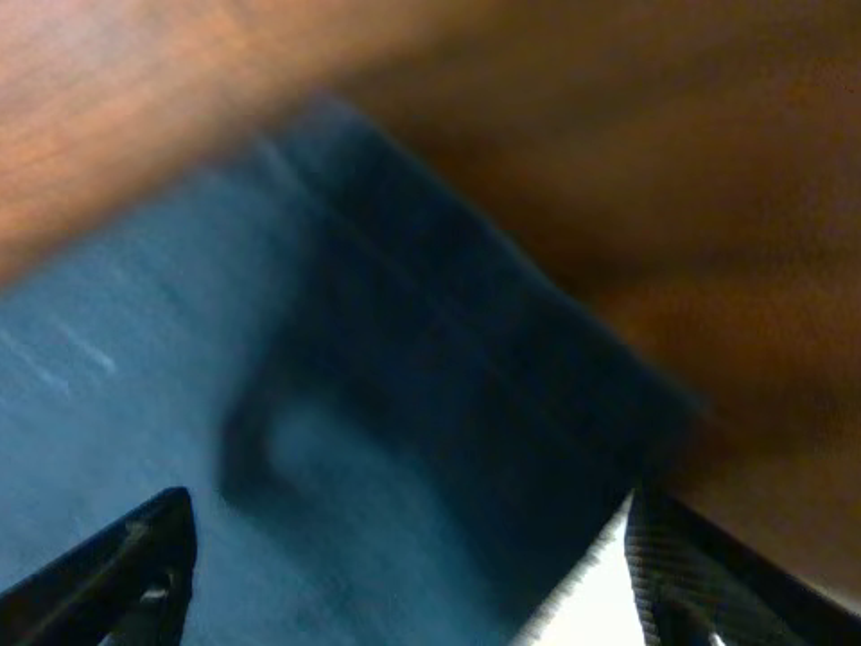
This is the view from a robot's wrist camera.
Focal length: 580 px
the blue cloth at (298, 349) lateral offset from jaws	2.2 centimeters left
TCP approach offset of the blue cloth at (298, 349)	3.3 centimeters
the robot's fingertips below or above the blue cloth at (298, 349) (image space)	below
